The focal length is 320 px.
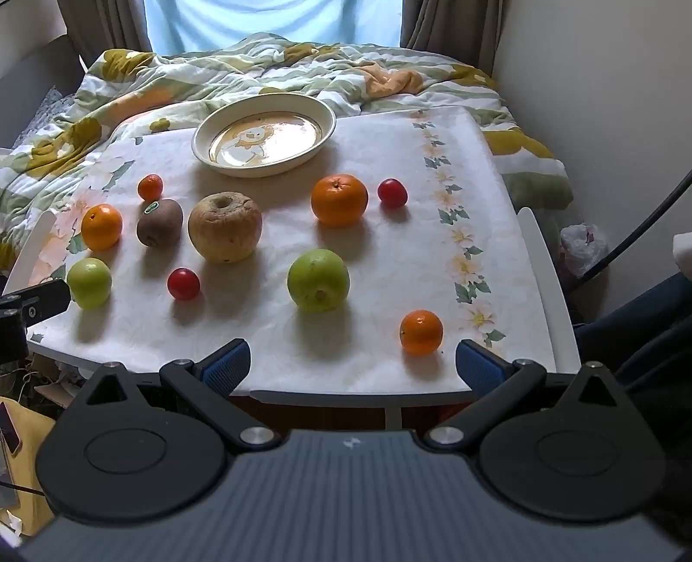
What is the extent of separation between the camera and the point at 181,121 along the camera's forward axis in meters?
0.74

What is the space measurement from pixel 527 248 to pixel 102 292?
1.472ft

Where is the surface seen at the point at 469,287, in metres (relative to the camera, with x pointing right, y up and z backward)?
(0.115, -0.021, -0.298)

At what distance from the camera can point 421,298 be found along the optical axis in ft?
0.95

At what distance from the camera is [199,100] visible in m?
0.84

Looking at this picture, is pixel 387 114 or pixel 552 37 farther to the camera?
pixel 552 37

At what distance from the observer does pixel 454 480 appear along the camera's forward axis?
0.141 ft

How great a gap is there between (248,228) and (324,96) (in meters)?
0.61

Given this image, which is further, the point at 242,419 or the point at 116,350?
the point at 116,350

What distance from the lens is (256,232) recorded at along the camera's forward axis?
28.7 centimetres

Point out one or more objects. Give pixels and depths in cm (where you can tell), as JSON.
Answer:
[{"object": "plate", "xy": [225, 166]}, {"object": "orange", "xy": [340, 200], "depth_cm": 30.7}, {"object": "big apple", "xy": [225, 233], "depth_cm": 26.3}]

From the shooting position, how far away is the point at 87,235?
27.9 cm

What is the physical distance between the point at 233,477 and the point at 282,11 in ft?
5.62

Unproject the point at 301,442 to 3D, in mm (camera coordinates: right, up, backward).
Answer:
(-9, -34, -54)

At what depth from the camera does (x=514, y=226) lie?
331 mm

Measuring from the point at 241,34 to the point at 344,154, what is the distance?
1.41m

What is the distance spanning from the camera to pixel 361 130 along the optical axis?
0.44m
